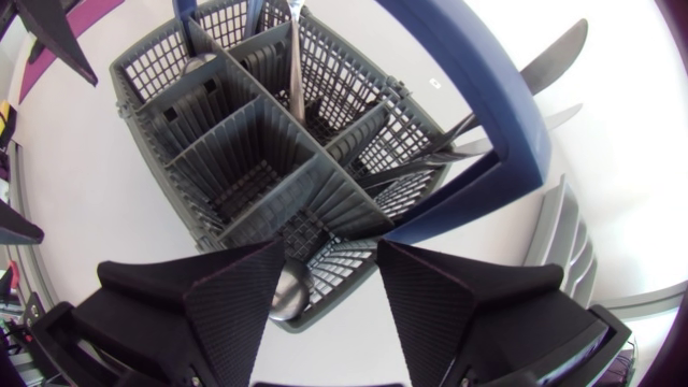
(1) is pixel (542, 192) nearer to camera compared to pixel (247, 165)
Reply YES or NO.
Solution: NO
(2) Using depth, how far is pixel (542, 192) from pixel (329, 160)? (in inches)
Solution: 17.8in
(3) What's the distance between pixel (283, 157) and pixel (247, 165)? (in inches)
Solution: 1.7in
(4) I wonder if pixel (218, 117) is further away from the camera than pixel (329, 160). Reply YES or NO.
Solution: YES
